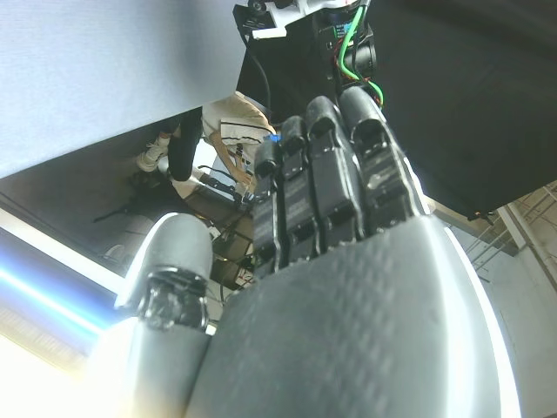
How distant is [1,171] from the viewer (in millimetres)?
237

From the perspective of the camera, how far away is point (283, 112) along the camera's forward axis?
933 mm

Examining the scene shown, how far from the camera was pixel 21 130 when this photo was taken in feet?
0.79

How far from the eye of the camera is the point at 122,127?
34.4 cm

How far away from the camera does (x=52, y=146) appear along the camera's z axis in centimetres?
27.3

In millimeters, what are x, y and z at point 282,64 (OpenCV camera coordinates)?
(-46, -463, 841)

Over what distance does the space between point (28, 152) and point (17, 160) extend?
0.44 inches

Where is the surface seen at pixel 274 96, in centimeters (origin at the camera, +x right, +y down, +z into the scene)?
(-7.3, -39.6, 89.8)

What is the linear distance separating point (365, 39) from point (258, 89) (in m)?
0.65

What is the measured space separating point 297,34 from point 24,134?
667mm

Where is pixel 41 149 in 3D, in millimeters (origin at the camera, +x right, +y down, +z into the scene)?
(-240, -68, 263)

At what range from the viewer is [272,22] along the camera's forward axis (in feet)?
0.98

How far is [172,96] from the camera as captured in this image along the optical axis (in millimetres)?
414

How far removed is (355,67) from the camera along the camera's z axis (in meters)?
0.34

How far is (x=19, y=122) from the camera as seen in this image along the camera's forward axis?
0.24m
